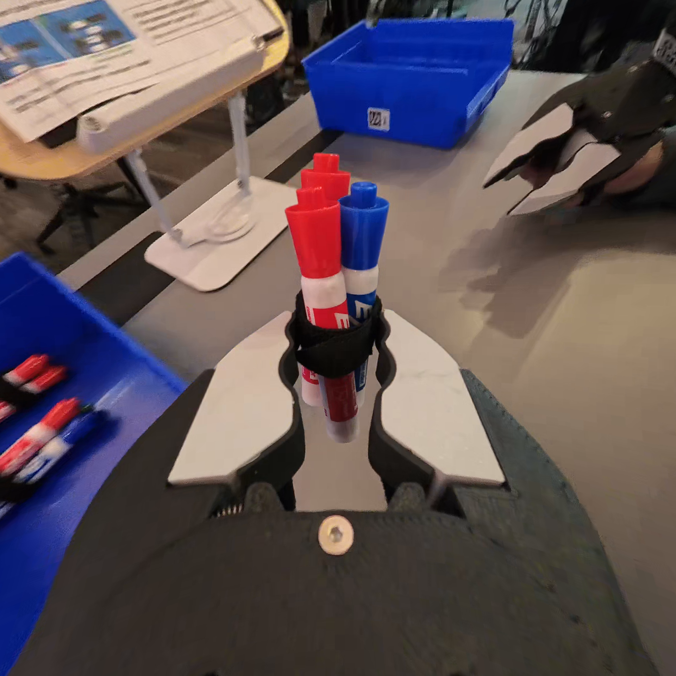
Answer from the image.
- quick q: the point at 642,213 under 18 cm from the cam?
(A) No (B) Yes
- A
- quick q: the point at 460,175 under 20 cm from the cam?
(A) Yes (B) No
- B
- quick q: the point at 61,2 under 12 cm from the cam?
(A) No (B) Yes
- A
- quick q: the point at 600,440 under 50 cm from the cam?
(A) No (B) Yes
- B
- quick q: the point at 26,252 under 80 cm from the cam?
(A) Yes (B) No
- B
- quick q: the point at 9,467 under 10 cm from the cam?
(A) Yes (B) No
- B
